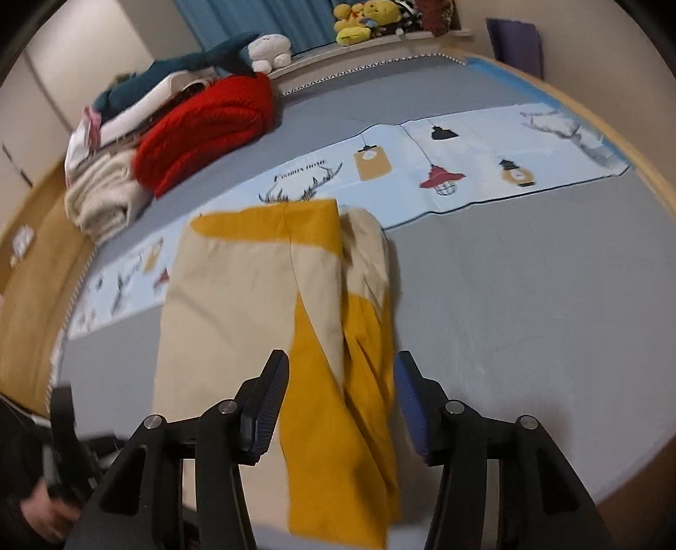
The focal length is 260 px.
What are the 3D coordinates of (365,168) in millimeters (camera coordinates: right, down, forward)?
(50, -195, 455)

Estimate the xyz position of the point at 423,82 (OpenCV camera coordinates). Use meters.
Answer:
(0.276, -0.634, 0.665)

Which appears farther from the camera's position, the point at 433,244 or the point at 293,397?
the point at 433,244

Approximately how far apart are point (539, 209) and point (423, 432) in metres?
0.36

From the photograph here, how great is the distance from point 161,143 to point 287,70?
68.9 centimetres

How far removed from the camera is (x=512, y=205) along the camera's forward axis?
0.30m

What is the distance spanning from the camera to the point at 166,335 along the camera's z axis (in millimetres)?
295

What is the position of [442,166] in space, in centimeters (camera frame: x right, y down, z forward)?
(17.4, -18.3, 39.2)

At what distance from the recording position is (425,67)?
0.78m

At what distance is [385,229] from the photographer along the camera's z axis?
354mm

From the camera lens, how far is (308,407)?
0.622 feet

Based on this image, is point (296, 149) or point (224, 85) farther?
point (224, 85)

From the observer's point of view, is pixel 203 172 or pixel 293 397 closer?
pixel 293 397

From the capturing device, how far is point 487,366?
0.701ft

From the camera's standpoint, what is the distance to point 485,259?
277 mm

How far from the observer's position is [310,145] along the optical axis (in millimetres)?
596

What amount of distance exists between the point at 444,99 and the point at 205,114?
702 millimetres

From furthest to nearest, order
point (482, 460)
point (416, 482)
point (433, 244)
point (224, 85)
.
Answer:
point (224, 85) > point (433, 244) > point (416, 482) > point (482, 460)

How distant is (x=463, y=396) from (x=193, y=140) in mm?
982

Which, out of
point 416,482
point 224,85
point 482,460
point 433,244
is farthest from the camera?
point 224,85

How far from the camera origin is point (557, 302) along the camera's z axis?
0.21 metres

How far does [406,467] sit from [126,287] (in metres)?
0.80

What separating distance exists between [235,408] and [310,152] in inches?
23.34
